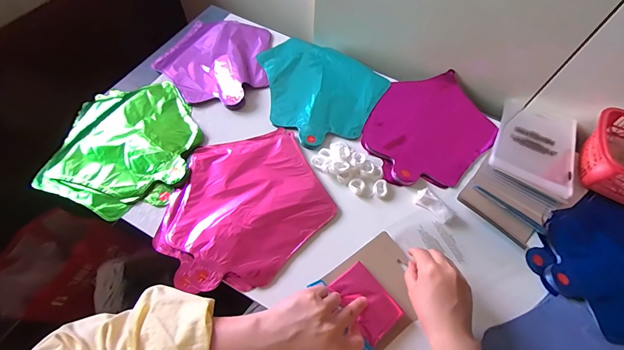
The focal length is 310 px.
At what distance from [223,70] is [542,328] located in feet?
2.163

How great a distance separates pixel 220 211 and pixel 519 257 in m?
0.447

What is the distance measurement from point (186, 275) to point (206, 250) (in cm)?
4.1

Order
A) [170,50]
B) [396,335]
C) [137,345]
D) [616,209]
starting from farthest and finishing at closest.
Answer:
[170,50] → [616,209] → [396,335] → [137,345]

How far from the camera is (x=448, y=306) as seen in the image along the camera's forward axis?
351 millimetres

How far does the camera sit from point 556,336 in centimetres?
40.3

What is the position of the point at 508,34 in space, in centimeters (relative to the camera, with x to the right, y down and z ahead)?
(37.0, -26.5, 58.4)

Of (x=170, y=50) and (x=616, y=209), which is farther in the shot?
(x=170, y=50)

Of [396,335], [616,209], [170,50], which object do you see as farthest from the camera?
[170,50]

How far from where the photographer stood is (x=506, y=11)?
1.868 feet

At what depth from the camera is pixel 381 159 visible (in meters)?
0.535

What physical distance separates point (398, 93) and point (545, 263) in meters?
0.367

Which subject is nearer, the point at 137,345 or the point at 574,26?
the point at 137,345

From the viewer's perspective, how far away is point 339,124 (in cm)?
55.7

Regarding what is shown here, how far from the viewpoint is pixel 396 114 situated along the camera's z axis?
570 millimetres

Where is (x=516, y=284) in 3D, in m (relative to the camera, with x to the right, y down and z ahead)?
(0.287, 0.154, 0.436)

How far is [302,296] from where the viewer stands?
1.139ft

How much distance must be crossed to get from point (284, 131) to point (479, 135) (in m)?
0.347

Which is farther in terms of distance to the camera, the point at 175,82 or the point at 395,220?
the point at 175,82

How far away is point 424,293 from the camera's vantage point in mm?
364

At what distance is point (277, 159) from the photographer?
517 millimetres

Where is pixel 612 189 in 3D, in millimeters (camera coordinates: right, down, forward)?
(468, 22, 483)

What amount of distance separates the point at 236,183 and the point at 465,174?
38.1 centimetres
